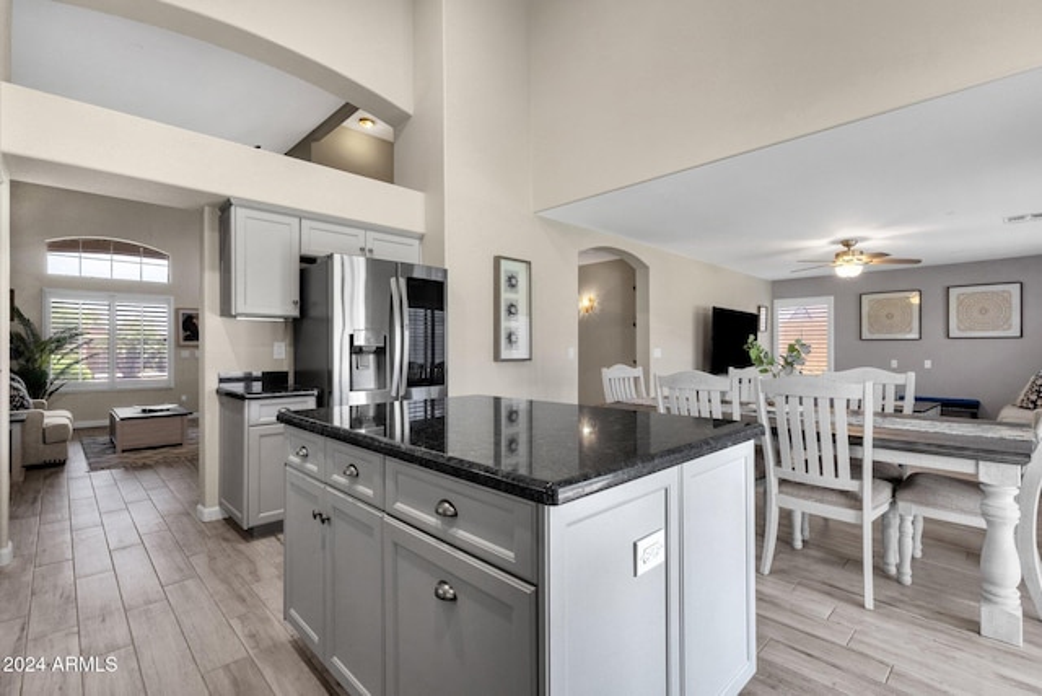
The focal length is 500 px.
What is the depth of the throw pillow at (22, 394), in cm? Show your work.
Endpoints: (16, 375), (16, 410)
True size ~ 36.1 cm
Size in pixels = 410 - 375 = 35 px
Depth = focal length * true size / size in pixels = 500 * 36.1 / 35 = 515.7 cm
